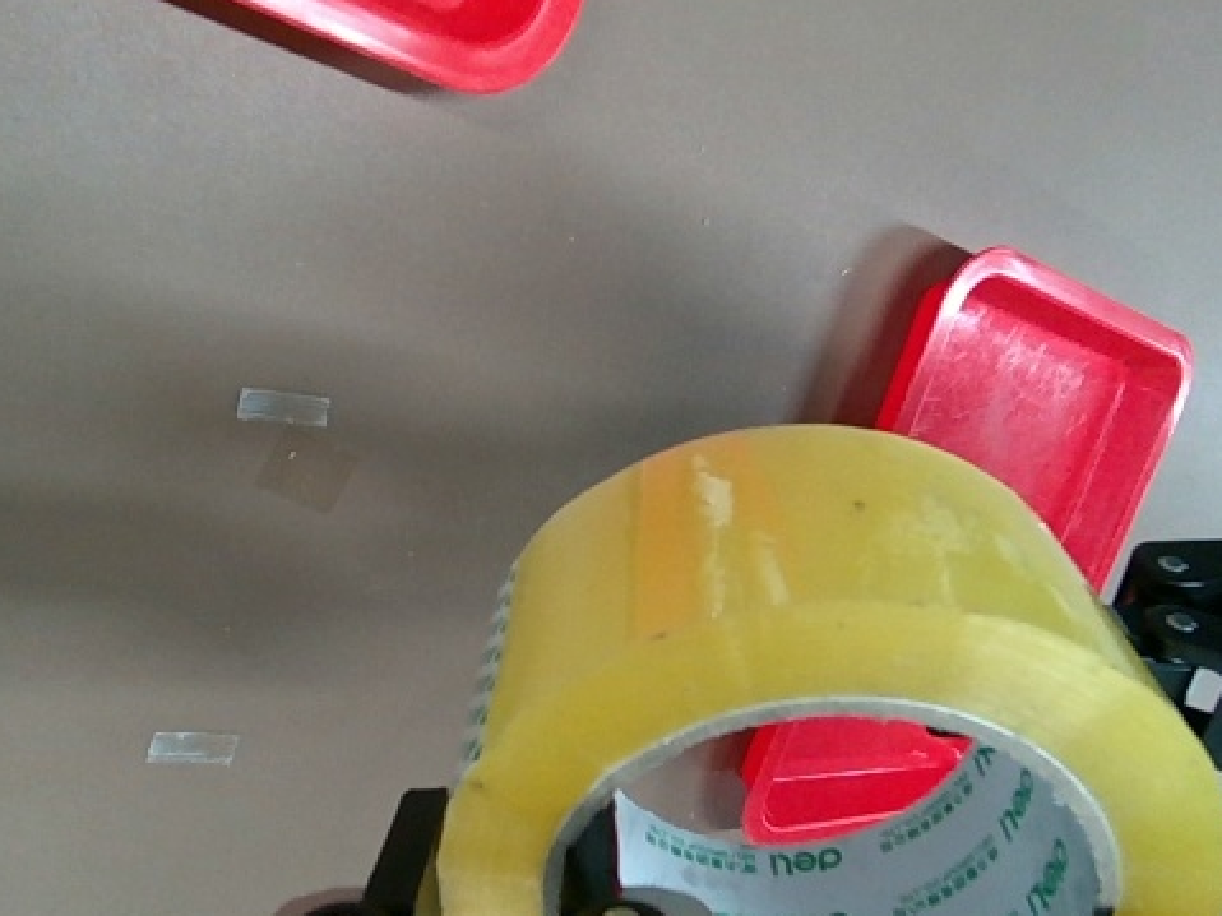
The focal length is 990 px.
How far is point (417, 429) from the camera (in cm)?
37.3
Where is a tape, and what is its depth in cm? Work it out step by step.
Location: (761, 575)
Endpoints: (465, 759), (1159, 695)
Size in pixels = √((1159 - 465)² + (759 - 695)²) = 697 px
Physical size ≈ 8.5 cm
Depth = focal length × physical size / size in pixels = 990 × 8.5 / 697 = 12.1 cm
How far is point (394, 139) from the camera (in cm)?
33.0
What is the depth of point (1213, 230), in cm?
63.5
